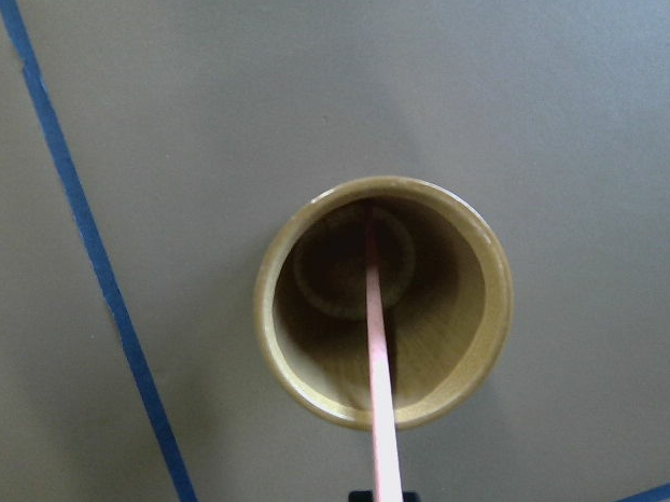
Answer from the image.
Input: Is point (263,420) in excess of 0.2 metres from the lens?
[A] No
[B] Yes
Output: [B] Yes
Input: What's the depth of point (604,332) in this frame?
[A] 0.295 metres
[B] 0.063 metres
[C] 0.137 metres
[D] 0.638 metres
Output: [A] 0.295 metres
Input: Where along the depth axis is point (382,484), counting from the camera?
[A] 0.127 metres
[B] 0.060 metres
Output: [A] 0.127 metres
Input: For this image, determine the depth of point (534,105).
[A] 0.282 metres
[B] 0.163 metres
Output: [A] 0.282 metres
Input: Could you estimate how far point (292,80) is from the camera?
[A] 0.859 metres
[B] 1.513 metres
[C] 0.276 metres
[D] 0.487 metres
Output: [C] 0.276 metres
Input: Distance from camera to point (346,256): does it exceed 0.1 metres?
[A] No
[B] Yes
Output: [B] Yes
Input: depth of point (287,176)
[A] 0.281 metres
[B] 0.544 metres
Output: [A] 0.281 metres
